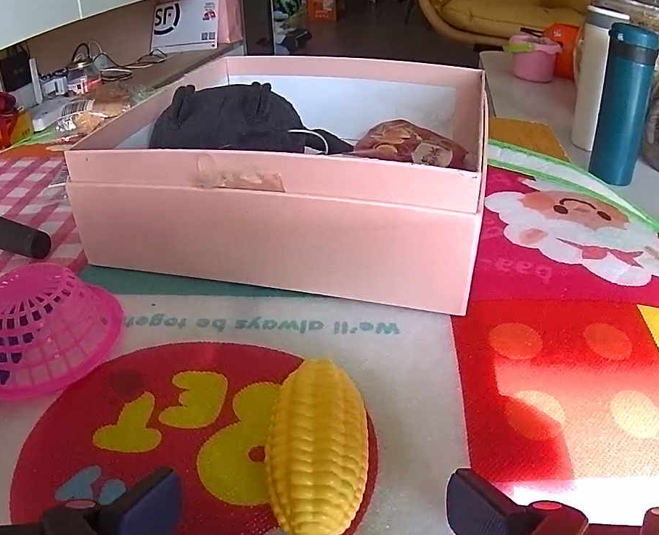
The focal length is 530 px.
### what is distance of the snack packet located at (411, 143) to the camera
358 mm.

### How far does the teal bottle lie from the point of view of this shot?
595 mm.

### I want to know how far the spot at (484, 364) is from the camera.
207 mm.

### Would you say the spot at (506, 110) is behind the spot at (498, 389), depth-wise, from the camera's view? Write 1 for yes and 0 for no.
1

